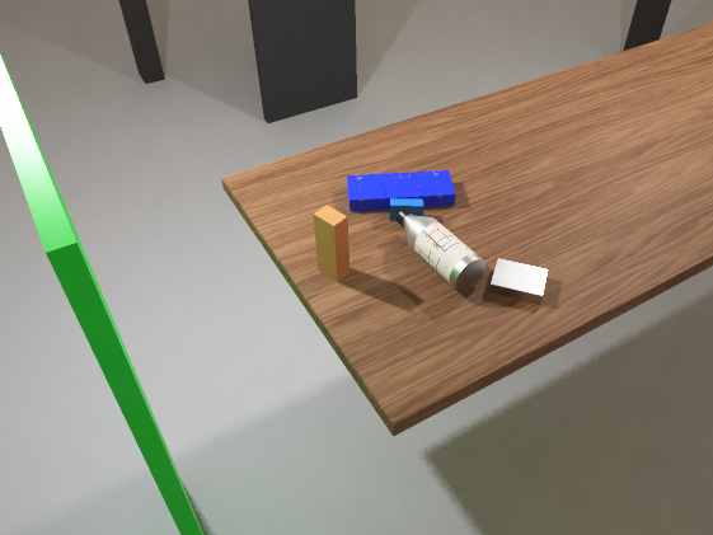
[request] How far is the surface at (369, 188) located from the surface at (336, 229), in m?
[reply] About 0.229 m
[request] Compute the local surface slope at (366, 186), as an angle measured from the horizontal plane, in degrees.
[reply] About 0°
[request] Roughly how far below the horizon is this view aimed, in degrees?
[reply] About 45°
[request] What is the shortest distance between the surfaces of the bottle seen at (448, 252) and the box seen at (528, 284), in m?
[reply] About 0.015 m
